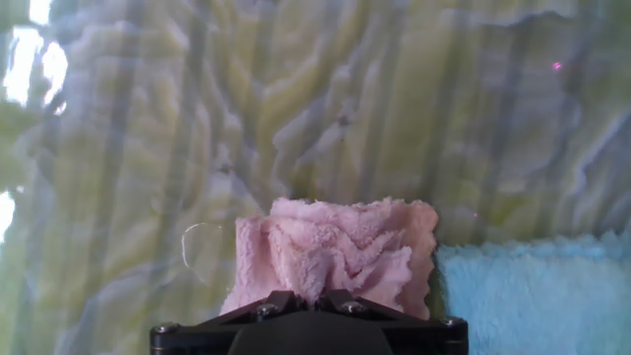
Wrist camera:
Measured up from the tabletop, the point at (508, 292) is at 1.8cm.
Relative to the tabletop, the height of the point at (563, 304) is 1.7cm.
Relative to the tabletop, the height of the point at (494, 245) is 0.0cm.
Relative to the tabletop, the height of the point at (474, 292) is 2.1cm.
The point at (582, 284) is 1.7cm above the tabletop.
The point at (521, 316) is 1.8cm above the tabletop.
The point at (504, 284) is 1.8cm above the tabletop.
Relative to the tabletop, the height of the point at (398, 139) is 0.0cm.
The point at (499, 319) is 1.9cm above the tabletop.
